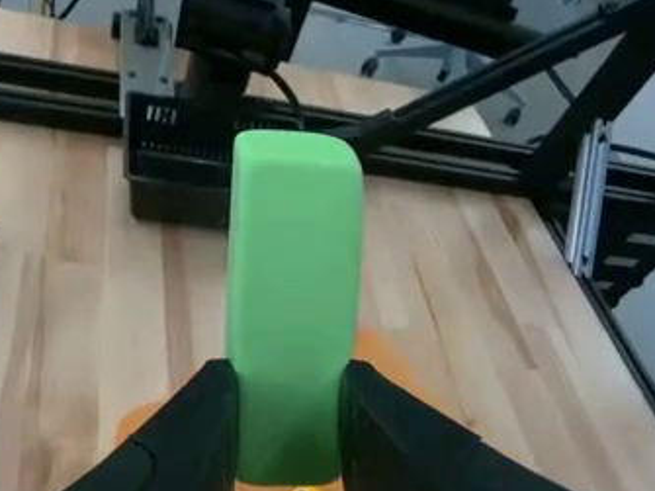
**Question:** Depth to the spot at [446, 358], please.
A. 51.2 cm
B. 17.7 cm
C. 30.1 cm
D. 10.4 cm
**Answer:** A

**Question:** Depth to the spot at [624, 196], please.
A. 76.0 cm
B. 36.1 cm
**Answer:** A

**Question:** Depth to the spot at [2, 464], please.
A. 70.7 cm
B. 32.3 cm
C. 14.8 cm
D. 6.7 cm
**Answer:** B

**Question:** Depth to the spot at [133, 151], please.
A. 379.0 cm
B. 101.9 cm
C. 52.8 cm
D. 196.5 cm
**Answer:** C

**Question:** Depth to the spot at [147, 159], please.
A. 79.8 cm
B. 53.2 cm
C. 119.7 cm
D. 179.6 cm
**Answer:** B

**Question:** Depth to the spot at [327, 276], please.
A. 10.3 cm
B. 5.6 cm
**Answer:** A

